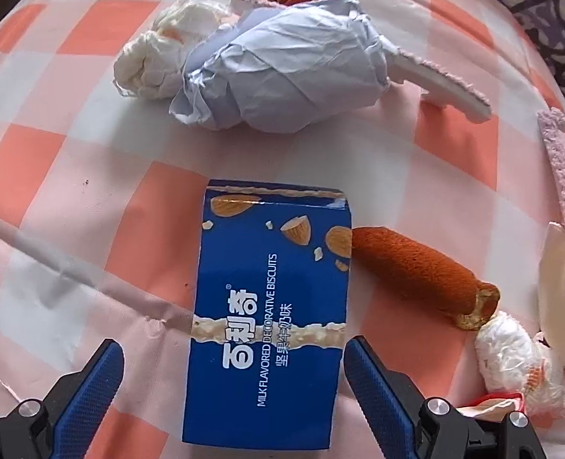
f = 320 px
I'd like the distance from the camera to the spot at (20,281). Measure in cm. 11.5 cm
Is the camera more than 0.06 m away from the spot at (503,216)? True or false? true
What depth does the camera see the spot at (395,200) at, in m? 0.140 m
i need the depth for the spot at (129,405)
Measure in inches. 4.3 in
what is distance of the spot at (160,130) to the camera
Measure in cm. 13.8 cm
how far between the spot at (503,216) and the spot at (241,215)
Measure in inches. 5.6 in
